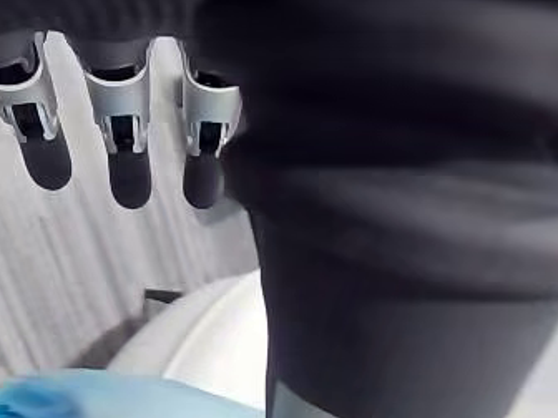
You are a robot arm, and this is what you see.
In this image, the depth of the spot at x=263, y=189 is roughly 0.07 meters.
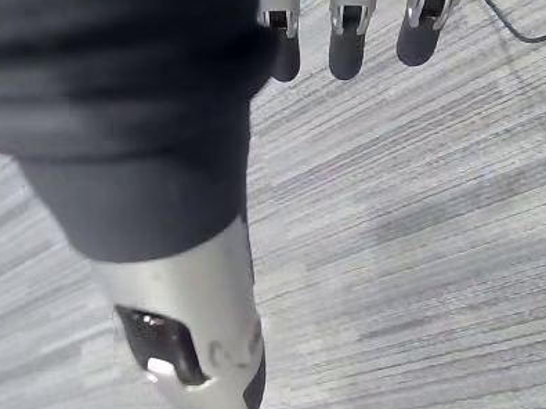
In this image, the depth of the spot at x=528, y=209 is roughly 0.50 meters.
